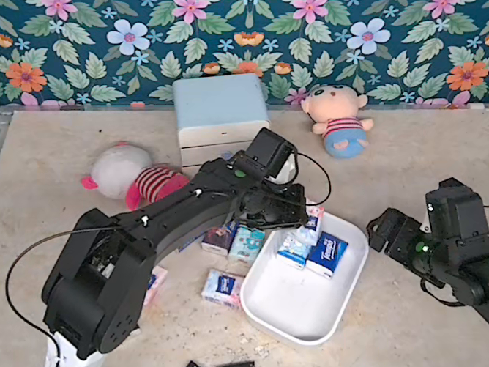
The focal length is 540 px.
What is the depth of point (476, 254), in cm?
64.8
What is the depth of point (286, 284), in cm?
96.1
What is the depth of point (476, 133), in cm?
119.1
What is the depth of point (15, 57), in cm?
115.7
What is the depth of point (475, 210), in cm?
64.5
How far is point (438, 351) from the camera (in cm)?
88.3
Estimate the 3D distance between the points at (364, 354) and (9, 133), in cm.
85.8
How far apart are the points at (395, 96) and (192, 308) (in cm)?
69.0
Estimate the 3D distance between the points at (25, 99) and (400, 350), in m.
0.95
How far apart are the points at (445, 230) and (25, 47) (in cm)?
89.6
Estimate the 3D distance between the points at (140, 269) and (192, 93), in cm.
56.1
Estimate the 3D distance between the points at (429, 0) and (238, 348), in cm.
75.2
